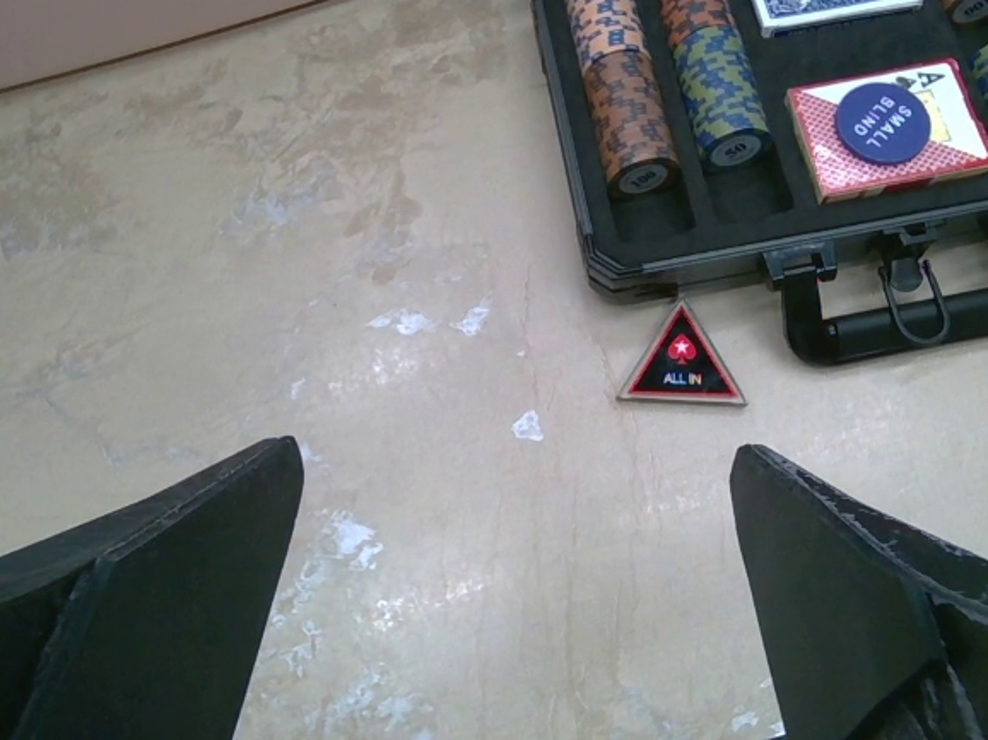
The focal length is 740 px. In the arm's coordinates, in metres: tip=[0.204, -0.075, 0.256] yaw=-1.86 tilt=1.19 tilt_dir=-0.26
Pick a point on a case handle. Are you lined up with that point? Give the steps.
Case handle: at (961, 317)
Spot straight below the gripper: (571, 544)
Offset right in the picture ≈ 0.208 m
Offset up in the picture ≈ 0.113 m
Picture right, in the arm's axes = (cos(yaw), sin(yaw)) = (cos(-1.86), sin(-1.86)) = (-0.285, -0.958)
Picture up, in the arm's axes = (-sin(yaw), cos(yaw)) = (0.958, -0.285)
Move = offset right × picture right + offset up × picture up = 0.208 × (-0.285, -0.958) + 0.113 × (0.958, -0.285) = (0.049, -0.231) m
Goal = tip + move = (0.204, -0.075) + (0.049, -0.231) = (0.253, -0.306) m
Length of the move = √(0.049² + (-0.231)²) = 0.236 m
Lined up (within 0.02 m)? 0.236 ≥ 0.02, so no
